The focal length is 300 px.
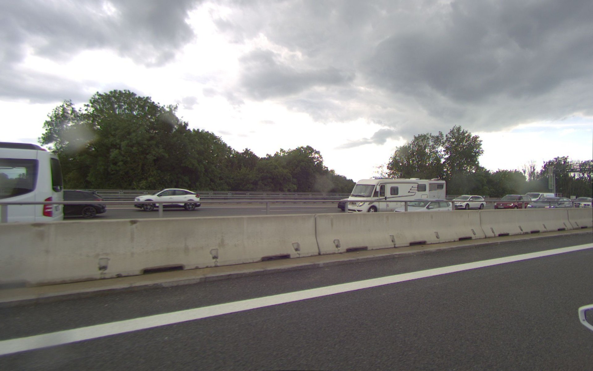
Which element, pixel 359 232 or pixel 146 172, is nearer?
pixel 359 232

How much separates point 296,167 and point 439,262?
71.0 metres

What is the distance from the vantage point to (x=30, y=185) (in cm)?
889

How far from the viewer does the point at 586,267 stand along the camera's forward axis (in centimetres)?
603

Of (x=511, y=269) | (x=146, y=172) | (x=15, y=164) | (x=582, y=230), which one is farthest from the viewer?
(x=146, y=172)

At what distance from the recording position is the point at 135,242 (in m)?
4.85

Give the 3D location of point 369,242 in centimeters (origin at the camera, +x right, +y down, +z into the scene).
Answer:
(164, 122, 709)

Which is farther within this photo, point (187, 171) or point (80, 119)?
point (187, 171)

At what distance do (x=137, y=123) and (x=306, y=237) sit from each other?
41367mm

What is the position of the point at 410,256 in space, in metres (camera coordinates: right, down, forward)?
(2.46, 1.44, 6.67)

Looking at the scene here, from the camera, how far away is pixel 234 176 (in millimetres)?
69625

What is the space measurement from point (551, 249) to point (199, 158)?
50749 millimetres

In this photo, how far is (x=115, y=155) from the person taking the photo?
4267 centimetres

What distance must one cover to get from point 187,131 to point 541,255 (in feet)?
164

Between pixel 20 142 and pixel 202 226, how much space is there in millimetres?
7772

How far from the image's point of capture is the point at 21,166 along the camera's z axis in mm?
10027

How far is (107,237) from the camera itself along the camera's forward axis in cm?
465

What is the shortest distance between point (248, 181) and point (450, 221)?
6367cm

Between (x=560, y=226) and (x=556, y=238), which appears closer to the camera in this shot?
(x=556, y=238)

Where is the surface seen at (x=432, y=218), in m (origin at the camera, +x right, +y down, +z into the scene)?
(3.72, 0.81, 8.44)

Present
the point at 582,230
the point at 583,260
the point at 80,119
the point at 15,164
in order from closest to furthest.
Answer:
1. the point at 583,260
2. the point at 15,164
3. the point at 582,230
4. the point at 80,119

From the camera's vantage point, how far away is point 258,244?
5826mm

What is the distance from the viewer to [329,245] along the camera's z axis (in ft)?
21.5
